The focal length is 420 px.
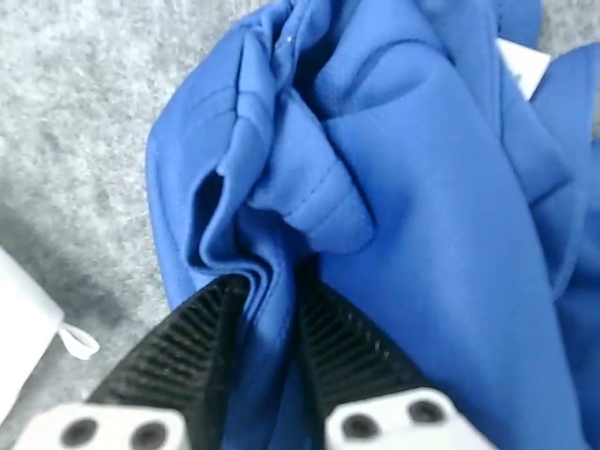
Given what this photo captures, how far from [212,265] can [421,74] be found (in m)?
0.073

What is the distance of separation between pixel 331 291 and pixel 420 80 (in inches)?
2.43

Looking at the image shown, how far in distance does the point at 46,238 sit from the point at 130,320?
44 mm

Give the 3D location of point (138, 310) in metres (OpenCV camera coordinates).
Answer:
(-0.061, 0.035, 0.165)

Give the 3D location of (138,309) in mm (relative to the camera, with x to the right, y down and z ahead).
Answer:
(-61, 35, 165)

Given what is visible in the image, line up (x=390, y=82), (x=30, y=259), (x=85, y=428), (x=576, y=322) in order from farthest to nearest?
(x=30, y=259) → (x=576, y=322) → (x=390, y=82) → (x=85, y=428)

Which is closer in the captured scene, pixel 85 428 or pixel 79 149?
pixel 85 428

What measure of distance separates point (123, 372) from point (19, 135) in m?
0.108

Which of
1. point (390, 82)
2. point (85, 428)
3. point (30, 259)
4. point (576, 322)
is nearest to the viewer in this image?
point (85, 428)

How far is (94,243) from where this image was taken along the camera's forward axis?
0.160 meters

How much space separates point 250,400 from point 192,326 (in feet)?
0.091

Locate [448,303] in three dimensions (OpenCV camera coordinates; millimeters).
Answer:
(39, 21, 108)

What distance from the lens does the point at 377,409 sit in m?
0.077

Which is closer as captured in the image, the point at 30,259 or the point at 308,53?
the point at 308,53

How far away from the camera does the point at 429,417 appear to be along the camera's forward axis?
78mm

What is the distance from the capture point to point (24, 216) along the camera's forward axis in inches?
6.18

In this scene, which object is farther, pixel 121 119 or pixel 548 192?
pixel 121 119

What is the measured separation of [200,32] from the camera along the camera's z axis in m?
0.143

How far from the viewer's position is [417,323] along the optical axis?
0.113 metres

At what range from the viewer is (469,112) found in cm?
11.2

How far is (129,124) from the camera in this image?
0.151 meters

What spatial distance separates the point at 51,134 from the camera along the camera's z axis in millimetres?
151

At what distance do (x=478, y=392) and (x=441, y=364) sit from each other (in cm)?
1.0
